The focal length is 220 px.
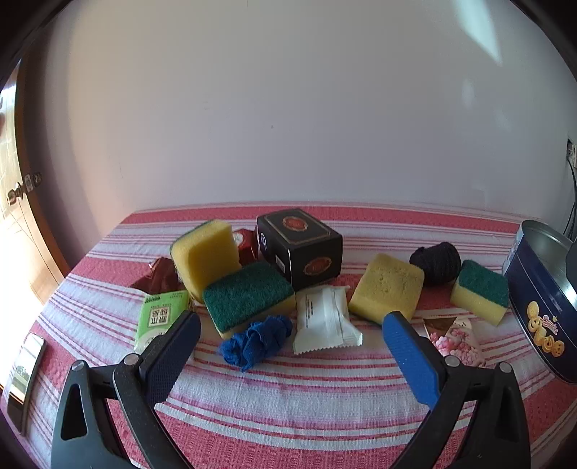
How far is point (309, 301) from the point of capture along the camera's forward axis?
0.189 meters

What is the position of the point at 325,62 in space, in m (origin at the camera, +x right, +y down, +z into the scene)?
(0.060, -0.305, 0.270)

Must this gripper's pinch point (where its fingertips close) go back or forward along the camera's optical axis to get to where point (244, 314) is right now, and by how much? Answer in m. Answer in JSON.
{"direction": "forward", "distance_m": 0.033}

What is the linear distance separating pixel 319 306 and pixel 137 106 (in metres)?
0.537

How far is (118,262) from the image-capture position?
292 mm

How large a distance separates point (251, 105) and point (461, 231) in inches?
16.79

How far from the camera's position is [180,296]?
0.186 meters

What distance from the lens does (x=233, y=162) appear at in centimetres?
40.3

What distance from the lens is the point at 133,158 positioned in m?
0.414

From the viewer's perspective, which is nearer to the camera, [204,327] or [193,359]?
[193,359]

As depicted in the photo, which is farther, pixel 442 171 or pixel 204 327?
pixel 442 171

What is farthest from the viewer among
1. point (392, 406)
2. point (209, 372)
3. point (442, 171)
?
point (442, 171)

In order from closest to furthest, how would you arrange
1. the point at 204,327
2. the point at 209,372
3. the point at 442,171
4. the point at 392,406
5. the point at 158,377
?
the point at 158,377 < the point at 392,406 < the point at 209,372 < the point at 204,327 < the point at 442,171

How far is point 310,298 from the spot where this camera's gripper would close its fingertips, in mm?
67

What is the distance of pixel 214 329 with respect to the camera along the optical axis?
7.35 inches

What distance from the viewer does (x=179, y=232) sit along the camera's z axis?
353 mm

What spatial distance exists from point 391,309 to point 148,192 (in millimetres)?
562

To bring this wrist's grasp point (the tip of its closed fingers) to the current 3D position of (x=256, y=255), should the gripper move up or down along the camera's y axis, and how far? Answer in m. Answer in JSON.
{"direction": "up", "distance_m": 0.025}

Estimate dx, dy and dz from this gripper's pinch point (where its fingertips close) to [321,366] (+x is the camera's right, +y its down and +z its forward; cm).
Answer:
(2.5, 5.7, 2.5)

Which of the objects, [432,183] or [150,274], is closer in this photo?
[150,274]

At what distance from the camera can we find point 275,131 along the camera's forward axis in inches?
14.11

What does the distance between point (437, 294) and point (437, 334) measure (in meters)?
0.062

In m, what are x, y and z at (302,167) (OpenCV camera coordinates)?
(0.023, -0.148, 0.395)

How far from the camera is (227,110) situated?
0.342 m

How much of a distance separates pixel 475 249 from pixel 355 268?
216 millimetres

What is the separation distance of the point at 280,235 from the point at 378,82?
1.040ft

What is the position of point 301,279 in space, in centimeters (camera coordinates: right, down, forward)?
(1.1, 2.9, 20.4)
